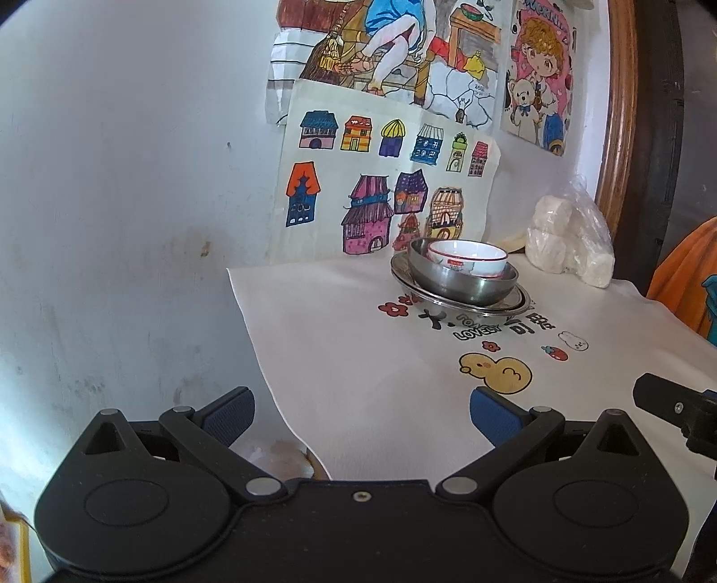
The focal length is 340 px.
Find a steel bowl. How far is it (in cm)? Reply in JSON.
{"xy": [466, 283], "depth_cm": 31.1}
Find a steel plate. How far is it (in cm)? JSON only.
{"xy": [515, 304], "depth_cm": 33.8}
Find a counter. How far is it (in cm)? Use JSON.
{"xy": [340, 358], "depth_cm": 26.5}
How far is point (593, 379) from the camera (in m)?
0.274
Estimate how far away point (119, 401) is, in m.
0.377
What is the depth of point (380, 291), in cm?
38.9
